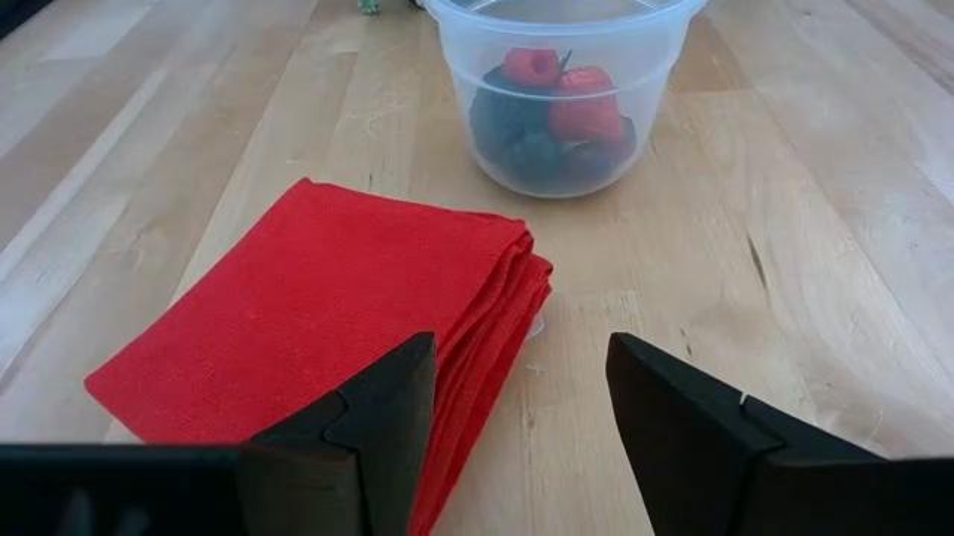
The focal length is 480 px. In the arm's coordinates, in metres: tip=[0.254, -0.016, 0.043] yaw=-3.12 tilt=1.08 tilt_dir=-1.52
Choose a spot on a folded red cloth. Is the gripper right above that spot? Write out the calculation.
Folded red cloth: pixel (322, 331)
Going straight down, the gripper lands at: (524, 451)
Offset right in the picture ~ -0.059 m
Offset up in the picture ~ 0.025 m
Picture right, in the arm's axes = (cos(yaw), sin(yaw)) = (cos(-3.12), sin(-3.12)) = (-1.000, -0.022)
Picture up, in the arm's axes = (-sin(yaw), cos(yaw)) = (0.022, -1.000)
Move = offset right * picture right + offset up * picture up = -0.059 * (-1.000, -0.022) + 0.025 * (0.022, -1.000) = (0.060, -0.024) m
New position = tip + move = (0.254, -0.016) + (0.060, -0.024) = (0.314, -0.040) m
Length of the move = sqrt(0.060**2 + (-0.024)**2) = 0.065 m
Lined up (within 0.02 m)? 0.065 >= 0.02, so no
